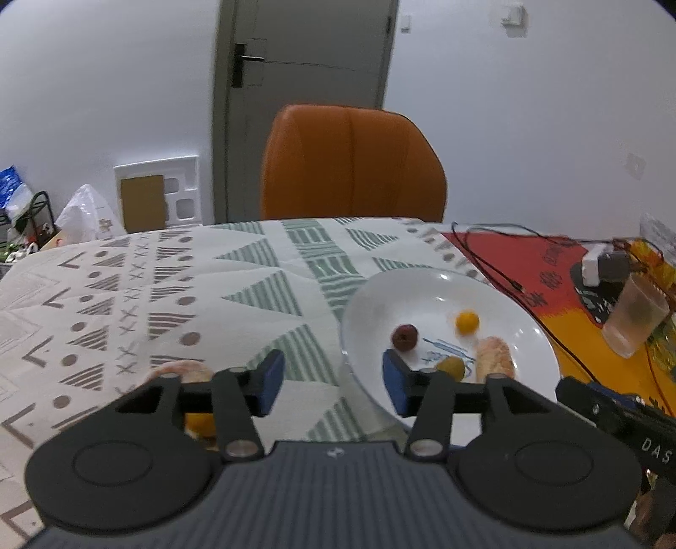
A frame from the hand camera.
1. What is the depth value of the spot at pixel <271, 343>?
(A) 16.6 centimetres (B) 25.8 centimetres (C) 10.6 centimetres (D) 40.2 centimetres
B
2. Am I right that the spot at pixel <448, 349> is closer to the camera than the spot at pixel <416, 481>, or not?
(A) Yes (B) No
B
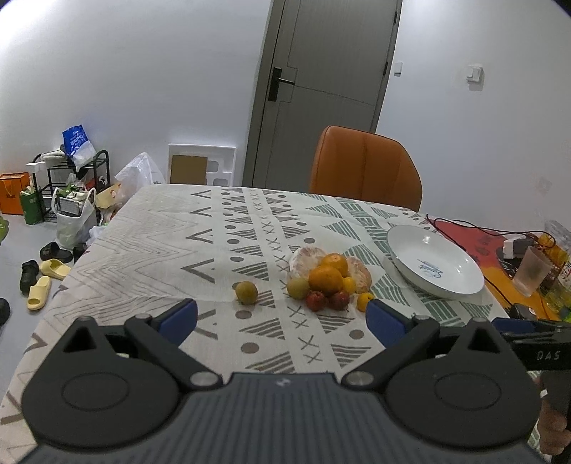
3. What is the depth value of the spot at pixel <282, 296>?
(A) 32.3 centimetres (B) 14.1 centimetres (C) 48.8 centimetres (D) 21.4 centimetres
A
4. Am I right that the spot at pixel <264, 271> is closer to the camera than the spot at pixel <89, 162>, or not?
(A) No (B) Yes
B
